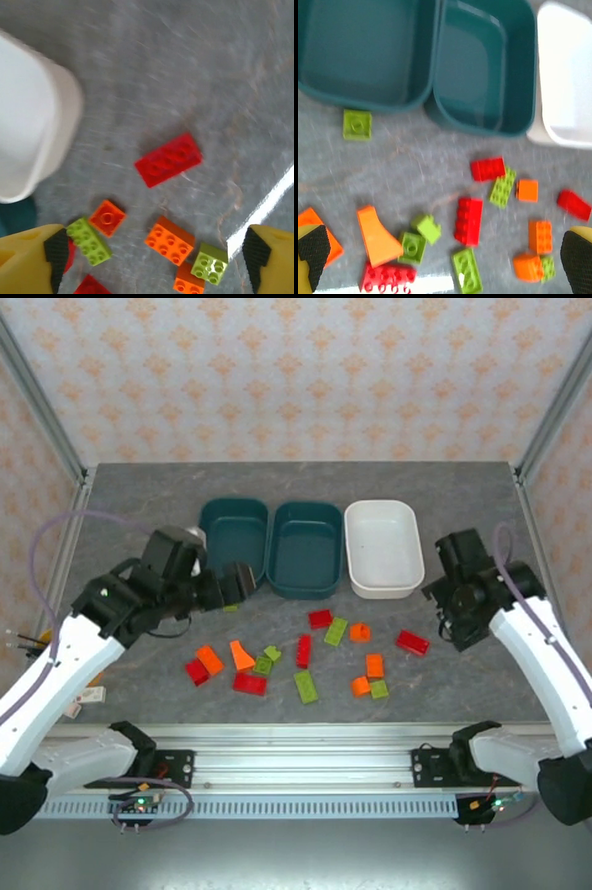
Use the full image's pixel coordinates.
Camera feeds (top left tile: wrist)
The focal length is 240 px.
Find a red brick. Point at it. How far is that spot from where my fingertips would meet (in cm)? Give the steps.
Where the fingertips would meet: pixel (155, 234), depth ≈ 9.3 cm
Red brick: pixel (168, 159), depth ≈ 24.1 cm
Forward = object depth - fingertip depth = 24.1 - 9.3 = 14.8 cm
Right of the fingertips ≈ 1.4 cm
Down from the fingertips ≈ -2.1 cm
Straight-line distance = sqrt(forward^2 + right^2 + down^2) = sqrt(14.8^2 + 1.4^2 + (-2.1)^2) = 15.0 cm
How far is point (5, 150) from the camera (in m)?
0.318
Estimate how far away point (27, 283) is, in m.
0.066
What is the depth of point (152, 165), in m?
0.247
